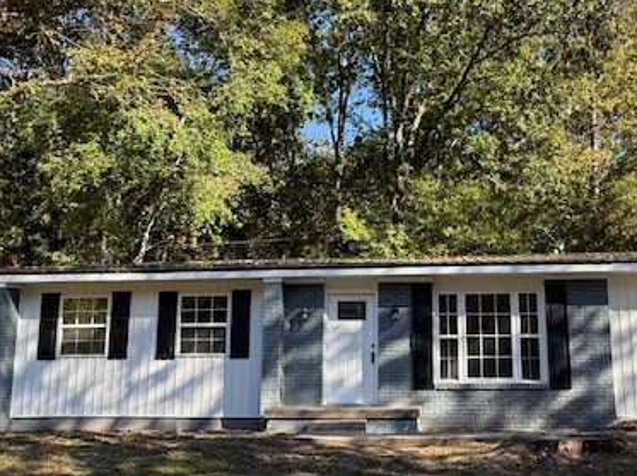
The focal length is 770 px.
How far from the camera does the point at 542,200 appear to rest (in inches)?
957

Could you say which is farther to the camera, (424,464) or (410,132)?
(410,132)

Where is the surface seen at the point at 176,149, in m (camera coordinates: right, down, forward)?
(-3.11, -1.96, 17.44)

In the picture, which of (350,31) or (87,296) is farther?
(350,31)

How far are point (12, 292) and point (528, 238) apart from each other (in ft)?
53.2

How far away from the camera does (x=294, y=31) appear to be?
20854 millimetres

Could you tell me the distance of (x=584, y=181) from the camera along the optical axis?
23.7 meters

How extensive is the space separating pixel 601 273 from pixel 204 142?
9964 millimetres

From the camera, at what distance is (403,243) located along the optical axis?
74.4 feet

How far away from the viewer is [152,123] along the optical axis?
54.6 ft

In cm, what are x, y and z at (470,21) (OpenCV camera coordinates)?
(432, -615, 2176)

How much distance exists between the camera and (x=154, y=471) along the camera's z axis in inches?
327

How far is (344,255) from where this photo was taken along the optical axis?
81.0ft

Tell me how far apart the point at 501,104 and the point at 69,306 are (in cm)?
1397

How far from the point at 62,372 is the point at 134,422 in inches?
62.8

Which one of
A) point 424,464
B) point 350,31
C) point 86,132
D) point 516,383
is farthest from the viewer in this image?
point 350,31

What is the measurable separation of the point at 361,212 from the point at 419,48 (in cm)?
535

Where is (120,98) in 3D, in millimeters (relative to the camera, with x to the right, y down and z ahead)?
(-3832, -2723, 15480)

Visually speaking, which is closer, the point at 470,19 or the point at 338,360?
the point at 338,360

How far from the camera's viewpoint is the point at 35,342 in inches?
558

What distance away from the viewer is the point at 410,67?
76.3 feet

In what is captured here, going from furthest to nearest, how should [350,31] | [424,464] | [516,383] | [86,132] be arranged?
[350,31] > [86,132] > [516,383] > [424,464]

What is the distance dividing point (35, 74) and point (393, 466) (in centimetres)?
1320
